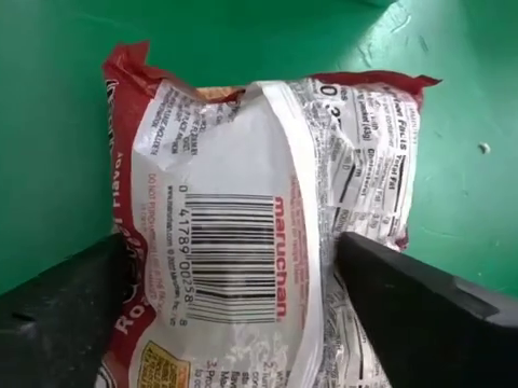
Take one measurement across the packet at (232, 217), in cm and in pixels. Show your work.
Actual span ≈ 8.5 cm
Opposite edges: (114, 215), (404, 222)
Span in pixels = √((404 − 114)² + (222 − 215)²) = 290 px
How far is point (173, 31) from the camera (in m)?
0.145
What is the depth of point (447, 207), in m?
0.170
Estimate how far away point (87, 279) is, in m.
0.077
